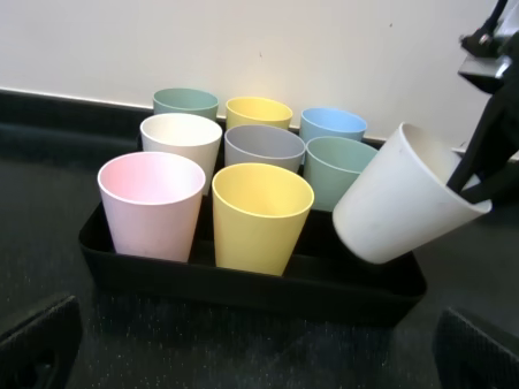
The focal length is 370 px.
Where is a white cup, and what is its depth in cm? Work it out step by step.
Location: (398, 208)
Edges: (373, 160), (430, 240)
Apparent size = √((430 − 373)² + (240 − 160)²) = 98 px
Physical size ≈ 6.7 cm
Distance = focal length × physical size / apparent size = 370 × 6.7 / 98 = 25.3 cm
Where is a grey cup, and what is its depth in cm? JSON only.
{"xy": [265, 144], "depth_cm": 38.7}
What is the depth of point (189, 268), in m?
0.267
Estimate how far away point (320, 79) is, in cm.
47.5
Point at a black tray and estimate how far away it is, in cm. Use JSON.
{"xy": [334, 288], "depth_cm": 26.4}
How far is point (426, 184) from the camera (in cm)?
22.6
